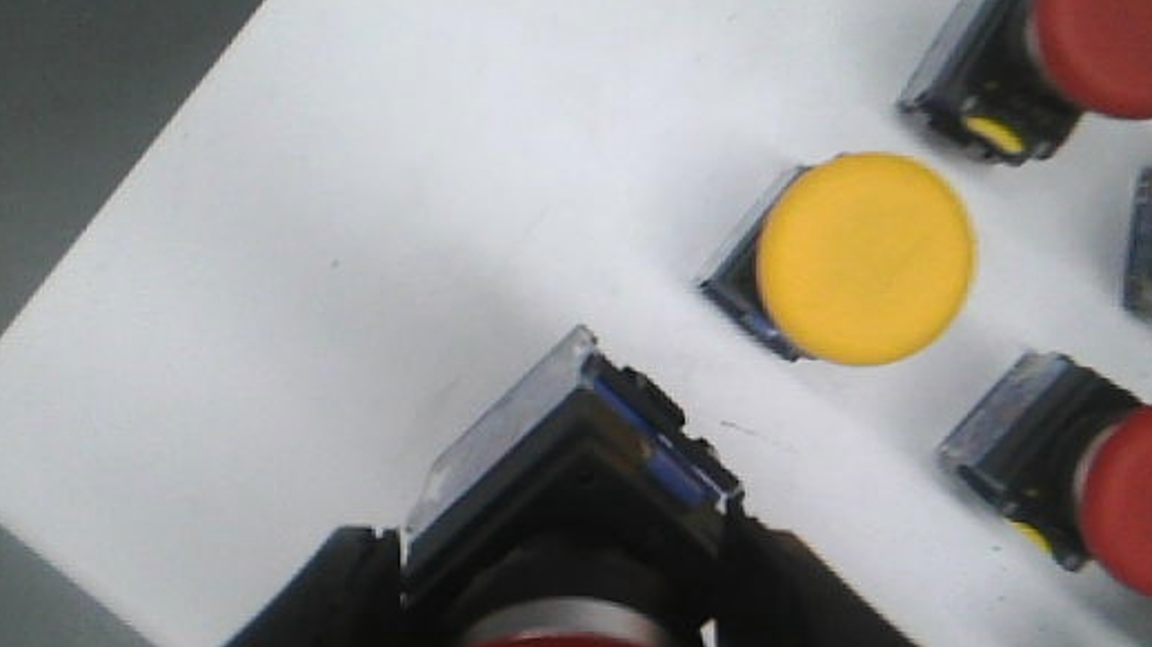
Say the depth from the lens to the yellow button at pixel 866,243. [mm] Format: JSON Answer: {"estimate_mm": 194}
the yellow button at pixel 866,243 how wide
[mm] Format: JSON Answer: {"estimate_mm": 38}
